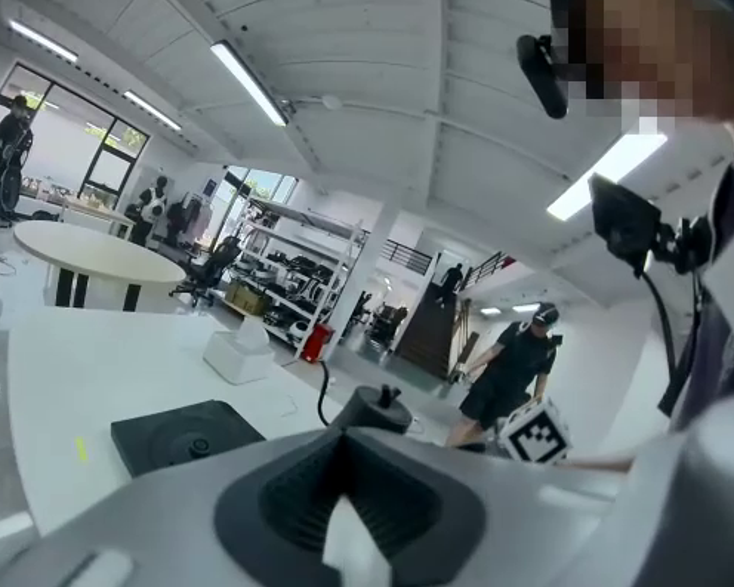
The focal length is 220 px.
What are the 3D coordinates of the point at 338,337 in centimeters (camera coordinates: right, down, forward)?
(-40.8, 63.6, 312.6)

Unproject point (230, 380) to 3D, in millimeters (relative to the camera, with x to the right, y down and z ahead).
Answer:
(-287, 182, 393)

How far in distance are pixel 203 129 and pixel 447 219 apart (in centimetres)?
428.0

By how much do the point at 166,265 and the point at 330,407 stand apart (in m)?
1.31

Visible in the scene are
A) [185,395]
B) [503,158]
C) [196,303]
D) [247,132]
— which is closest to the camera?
[185,395]

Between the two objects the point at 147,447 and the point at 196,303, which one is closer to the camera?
the point at 147,447

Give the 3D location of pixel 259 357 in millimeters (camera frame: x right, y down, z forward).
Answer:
(-236, 139, 443)

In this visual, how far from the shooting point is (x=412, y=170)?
9.245 ft

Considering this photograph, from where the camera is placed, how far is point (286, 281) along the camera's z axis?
10.287 ft

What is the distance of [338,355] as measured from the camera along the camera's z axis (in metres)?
3.27

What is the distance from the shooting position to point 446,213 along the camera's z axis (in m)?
3.14

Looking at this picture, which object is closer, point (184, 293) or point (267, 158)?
point (184, 293)

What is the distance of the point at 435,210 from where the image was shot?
3161mm

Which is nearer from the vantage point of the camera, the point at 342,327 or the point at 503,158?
the point at 503,158

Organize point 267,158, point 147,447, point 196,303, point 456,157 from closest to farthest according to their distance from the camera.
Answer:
point 147,447
point 456,157
point 196,303
point 267,158

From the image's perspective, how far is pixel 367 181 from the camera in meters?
3.40

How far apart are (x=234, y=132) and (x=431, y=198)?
11.485ft

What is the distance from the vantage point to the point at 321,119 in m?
2.38

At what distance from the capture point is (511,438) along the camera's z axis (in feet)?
0.66

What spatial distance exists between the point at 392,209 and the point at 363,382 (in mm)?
2581

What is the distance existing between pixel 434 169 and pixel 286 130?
6.550ft

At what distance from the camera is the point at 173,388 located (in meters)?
0.28

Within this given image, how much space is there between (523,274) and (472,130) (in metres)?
2.67
